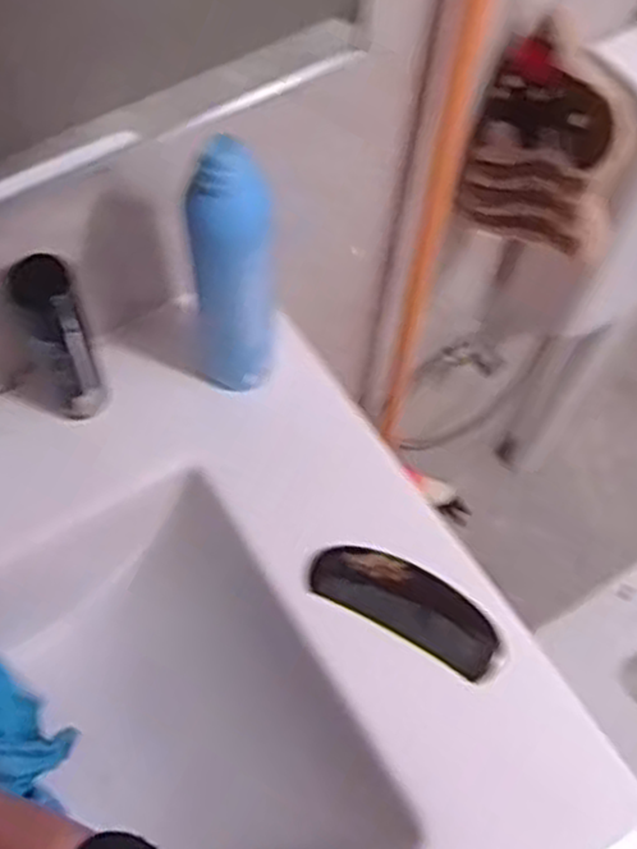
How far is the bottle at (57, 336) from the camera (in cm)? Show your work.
Edge pixels: (28, 255), (92, 416)
Actual span ≈ 12.8 cm
Span in pixels = √((92 - 28)² + (416 - 255)²) = 173 px
Focal length ≈ 870 px
Distance from the camera = focal length × actual span / span in pixels = 870 × 12.8 / 173 = 64.4 cm
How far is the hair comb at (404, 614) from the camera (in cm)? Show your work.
Edge pixels: (319, 552), (499, 654)
Actual span ≈ 14.5 cm
Span in pixels = √((499 - 319)² + (654 - 552)²) = 207 px
Distance from the camera = focal length × actual span / span in pixels = 870 × 14.5 / 207 = 60.9 cm
